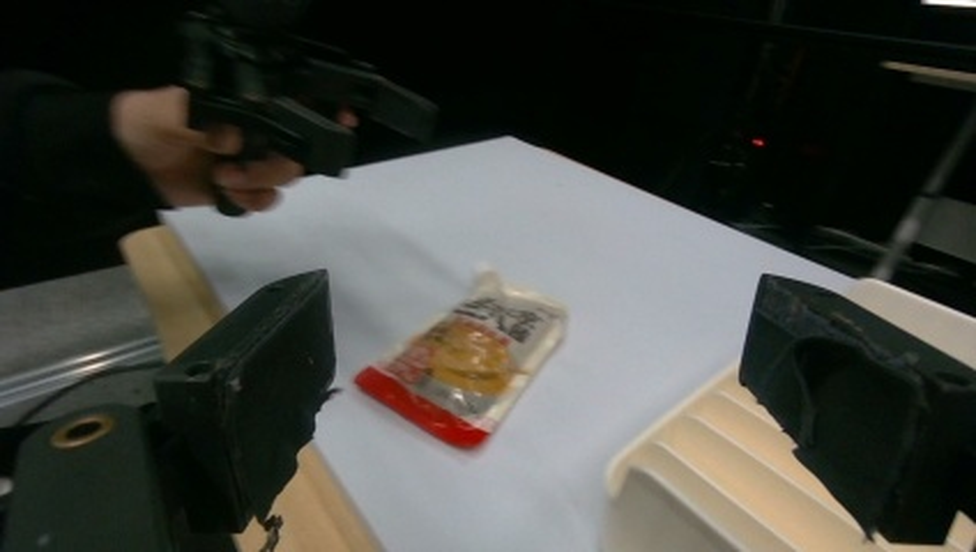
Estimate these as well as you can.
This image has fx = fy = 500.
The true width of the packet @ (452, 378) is 8.2 centimeters.
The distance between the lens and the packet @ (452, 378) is 32.3 centimeters.
